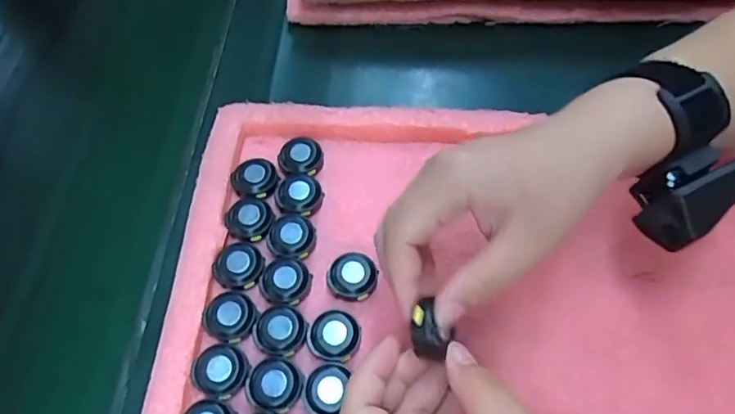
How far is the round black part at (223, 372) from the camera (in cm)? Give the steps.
Edges: (191, 371), (248, 371)
Physical span ≈ 3.2 cm
Apparent span = 248 − 191 = 57 px
Focal length ≈ 540 px
Distance = focal length × physical span ÷ apparent span = 540 × 3.2 ÷ 57 = 30.3 cm
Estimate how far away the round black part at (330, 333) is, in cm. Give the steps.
Edges: (307, 336), (360, 336)
Physical span ≈ 3.1 cm
Apparent span = 360 − 307 = 53 px
Distance = focal length × physical span ÷ apparent span = 540 × 3.1 ÷ 53 = 31.6 cm
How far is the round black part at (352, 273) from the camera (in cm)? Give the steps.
Edges: (326, 277), (377, 277)
Physical span ≈ 3.2 cm
Apparent span = 377 − 326 = 51 px
Distance = focal length × physical span ÷ apparent span = 540 × 3.2 ÷ 51 = 33.9 cm
